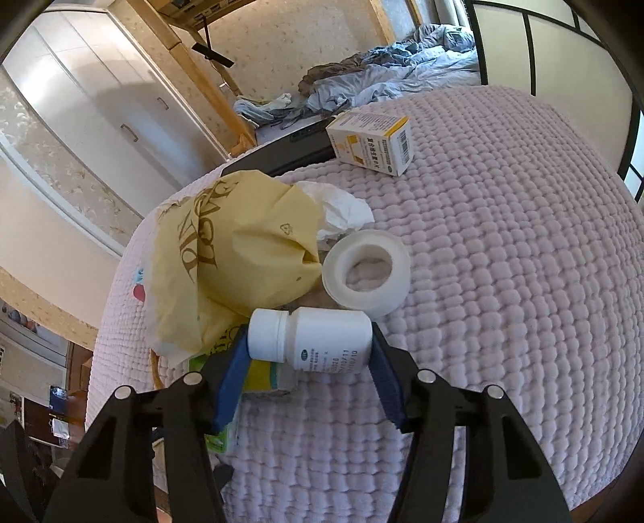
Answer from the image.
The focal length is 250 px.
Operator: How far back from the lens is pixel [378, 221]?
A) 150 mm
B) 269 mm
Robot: A
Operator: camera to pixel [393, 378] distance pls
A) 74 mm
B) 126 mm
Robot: A
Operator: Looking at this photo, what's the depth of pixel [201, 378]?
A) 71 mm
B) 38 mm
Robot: A
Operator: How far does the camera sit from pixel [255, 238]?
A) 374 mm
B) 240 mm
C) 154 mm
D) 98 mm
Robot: D
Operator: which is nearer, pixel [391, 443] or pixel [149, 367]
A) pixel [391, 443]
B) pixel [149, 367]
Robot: A
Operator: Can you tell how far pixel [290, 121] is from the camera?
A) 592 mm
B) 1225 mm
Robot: B
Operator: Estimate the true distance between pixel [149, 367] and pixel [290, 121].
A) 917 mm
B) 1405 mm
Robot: B
